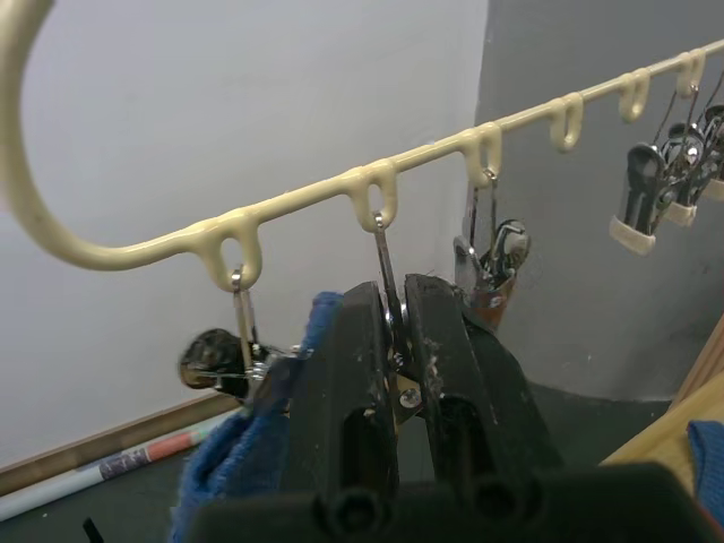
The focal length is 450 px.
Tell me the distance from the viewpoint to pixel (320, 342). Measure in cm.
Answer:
8.1cm from the camera.
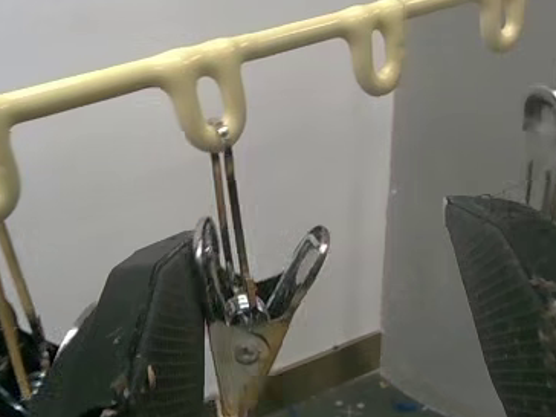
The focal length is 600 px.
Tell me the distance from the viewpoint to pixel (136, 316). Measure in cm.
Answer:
7.7cm from the camera.
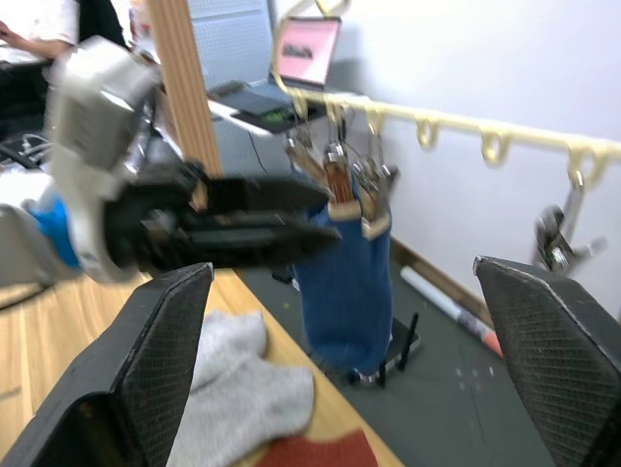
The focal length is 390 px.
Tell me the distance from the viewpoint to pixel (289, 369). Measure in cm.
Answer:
37.1cm from the camera.
